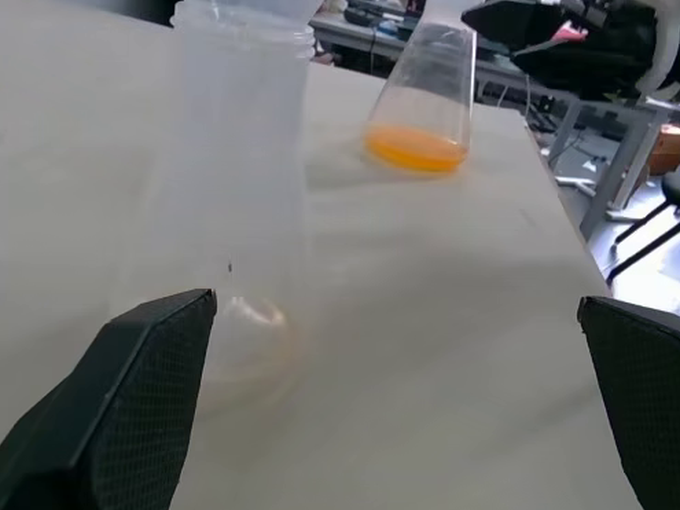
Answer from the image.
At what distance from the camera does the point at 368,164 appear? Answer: 0.479 m.
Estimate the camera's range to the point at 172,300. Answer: 0.093 m.
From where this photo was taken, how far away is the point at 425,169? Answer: 0.489 m.
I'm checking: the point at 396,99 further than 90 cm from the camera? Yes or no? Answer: No.
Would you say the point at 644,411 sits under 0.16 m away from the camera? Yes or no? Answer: Yes.
